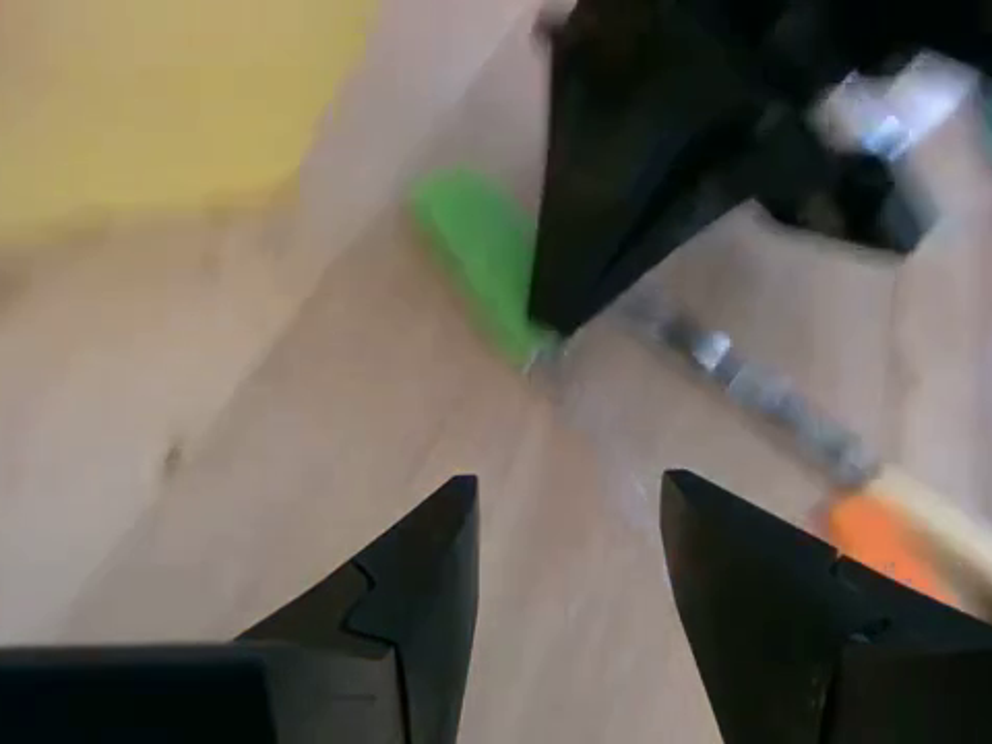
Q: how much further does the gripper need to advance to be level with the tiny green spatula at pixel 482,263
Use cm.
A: 10.3 centimetres
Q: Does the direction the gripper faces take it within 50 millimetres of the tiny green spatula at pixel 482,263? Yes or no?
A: Yes
